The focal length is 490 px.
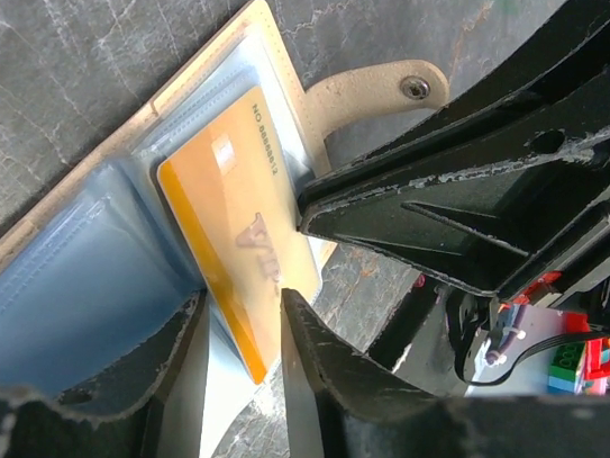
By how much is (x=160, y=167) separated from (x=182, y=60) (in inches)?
1.35

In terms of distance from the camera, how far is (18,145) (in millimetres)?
104

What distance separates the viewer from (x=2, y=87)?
0.10m

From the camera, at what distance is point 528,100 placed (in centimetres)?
16.6

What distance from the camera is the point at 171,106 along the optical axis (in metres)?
0.13

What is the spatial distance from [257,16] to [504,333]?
411mm

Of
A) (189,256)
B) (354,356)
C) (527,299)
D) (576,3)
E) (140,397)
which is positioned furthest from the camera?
(527,299)

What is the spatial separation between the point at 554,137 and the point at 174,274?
0.12 metres

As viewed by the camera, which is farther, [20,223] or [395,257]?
[395,257]

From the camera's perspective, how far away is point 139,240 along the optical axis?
129mm

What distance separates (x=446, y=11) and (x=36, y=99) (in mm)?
243

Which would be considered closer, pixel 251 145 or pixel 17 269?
pixel 17 269

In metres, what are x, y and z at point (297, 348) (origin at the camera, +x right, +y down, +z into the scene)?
(-0.002, 0.024, 0.100)

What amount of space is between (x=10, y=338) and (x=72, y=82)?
62 millimetres

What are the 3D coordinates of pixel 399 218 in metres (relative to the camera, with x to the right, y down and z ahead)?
(0.032, -0.003, 0.176)

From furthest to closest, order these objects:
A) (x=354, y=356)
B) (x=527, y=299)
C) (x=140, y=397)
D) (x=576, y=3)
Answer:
(x=527, y=299), (x=576, y=3), (x=354, y=356), (x=140, y=397)

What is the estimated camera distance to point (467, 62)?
0.32 metres

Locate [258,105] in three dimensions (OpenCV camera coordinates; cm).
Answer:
(-1.5, -4.0, 15.7)

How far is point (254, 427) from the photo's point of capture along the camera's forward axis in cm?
18.8

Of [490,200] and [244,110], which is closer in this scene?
[244,110]

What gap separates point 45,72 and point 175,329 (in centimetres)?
6.6

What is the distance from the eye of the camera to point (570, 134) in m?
0.15

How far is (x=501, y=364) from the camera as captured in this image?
47.3 cm
